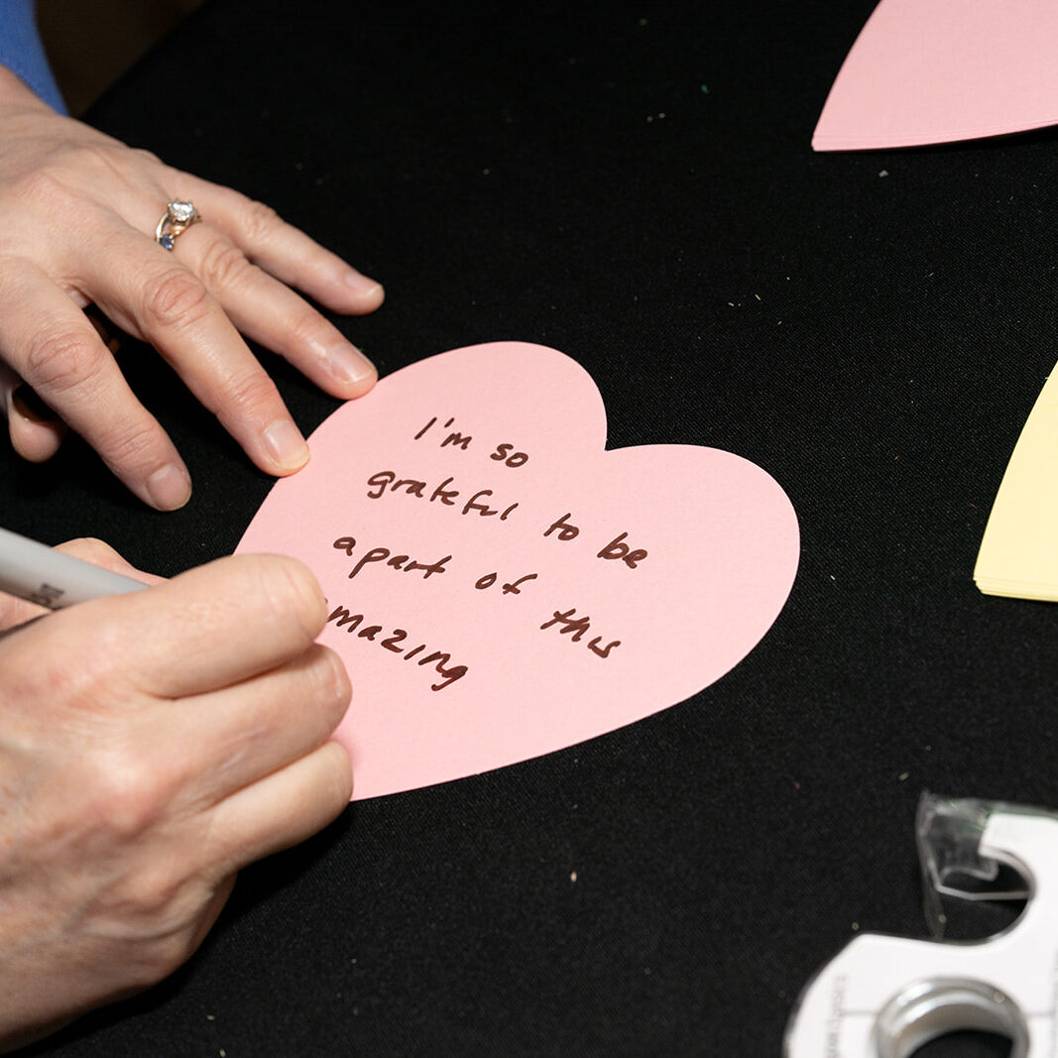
Would the pink paper heart at (x=505, y=574) make it through a 7 in-wide passage? (yes/no)

Yes.

